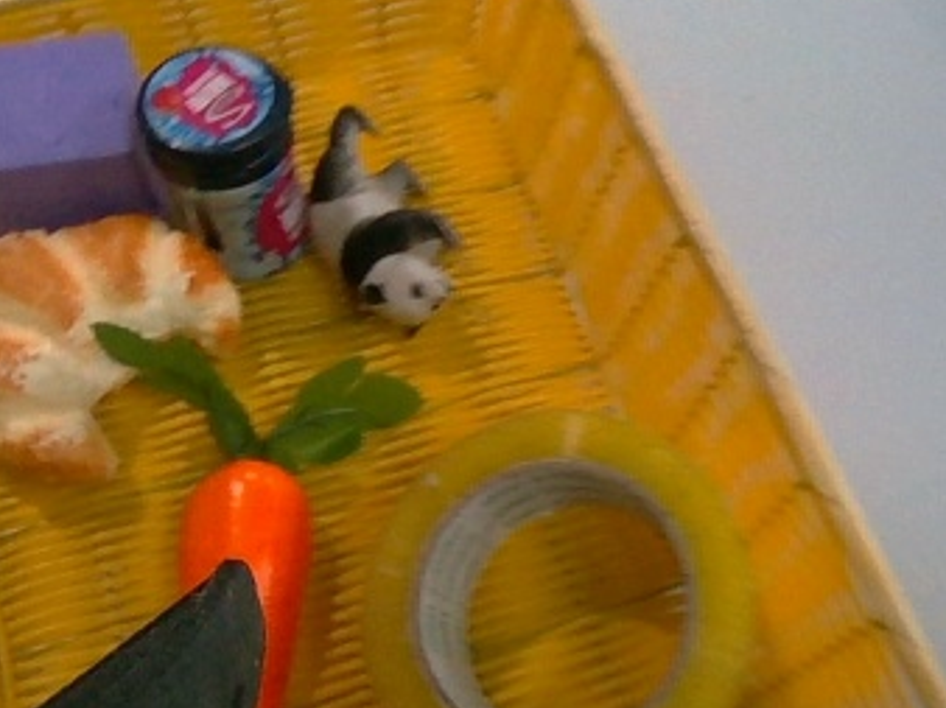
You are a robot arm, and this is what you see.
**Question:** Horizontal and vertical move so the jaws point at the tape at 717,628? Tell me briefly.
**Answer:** 2.3 centimeters right and 13.6 centimeters down, roughly.

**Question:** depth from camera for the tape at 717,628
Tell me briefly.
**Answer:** Around 29.5 centimeters.

